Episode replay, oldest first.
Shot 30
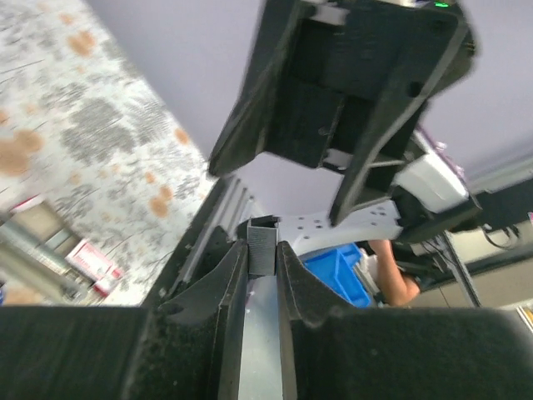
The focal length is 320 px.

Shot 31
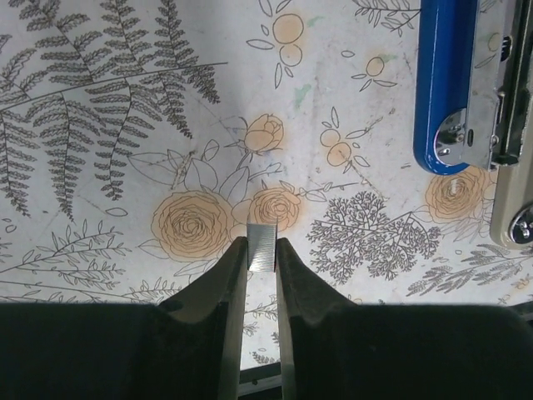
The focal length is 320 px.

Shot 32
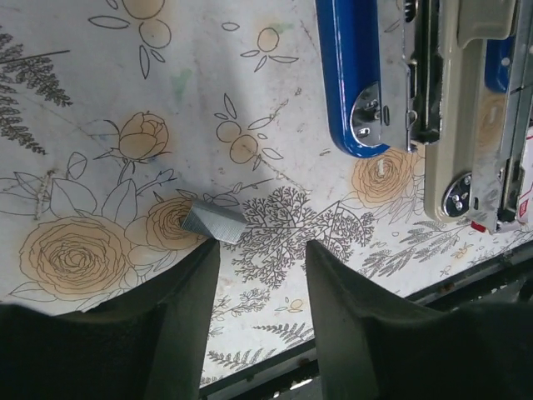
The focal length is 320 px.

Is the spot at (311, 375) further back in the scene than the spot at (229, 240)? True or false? true
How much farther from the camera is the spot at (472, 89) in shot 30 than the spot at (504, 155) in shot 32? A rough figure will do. 0.50 m
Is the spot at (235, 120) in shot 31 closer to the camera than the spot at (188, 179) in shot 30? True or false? true
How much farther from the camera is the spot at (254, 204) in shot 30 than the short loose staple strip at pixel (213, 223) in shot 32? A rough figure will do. 0.72 m
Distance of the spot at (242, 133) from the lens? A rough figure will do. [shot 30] 0.16 m
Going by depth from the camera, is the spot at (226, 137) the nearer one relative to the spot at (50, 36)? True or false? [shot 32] false
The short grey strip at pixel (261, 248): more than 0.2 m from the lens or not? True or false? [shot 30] false
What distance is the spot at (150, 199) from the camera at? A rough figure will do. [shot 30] 0.54 m
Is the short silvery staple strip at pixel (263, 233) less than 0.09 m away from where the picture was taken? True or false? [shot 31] false
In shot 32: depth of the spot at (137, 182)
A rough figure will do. 0.12 m
